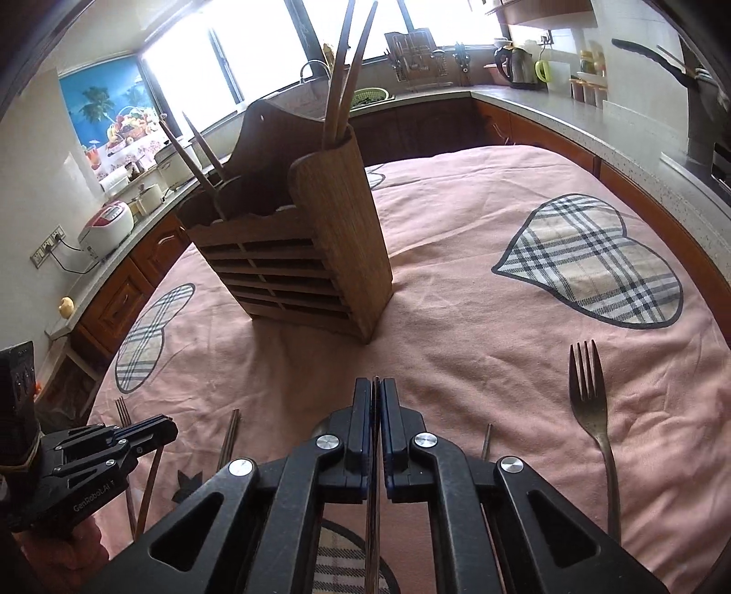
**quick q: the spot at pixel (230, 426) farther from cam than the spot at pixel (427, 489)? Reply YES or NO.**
YES

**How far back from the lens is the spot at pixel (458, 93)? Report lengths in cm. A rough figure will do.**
86

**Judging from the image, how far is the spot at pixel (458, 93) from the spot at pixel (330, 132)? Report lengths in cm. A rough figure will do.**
115

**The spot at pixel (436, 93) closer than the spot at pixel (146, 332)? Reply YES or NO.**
NO

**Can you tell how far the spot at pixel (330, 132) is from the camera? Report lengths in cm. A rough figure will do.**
13

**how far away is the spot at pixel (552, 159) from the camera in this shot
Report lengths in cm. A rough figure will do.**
32

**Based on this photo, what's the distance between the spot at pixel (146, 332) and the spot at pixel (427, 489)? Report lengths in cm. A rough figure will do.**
42

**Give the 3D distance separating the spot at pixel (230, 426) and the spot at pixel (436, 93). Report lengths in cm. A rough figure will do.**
131

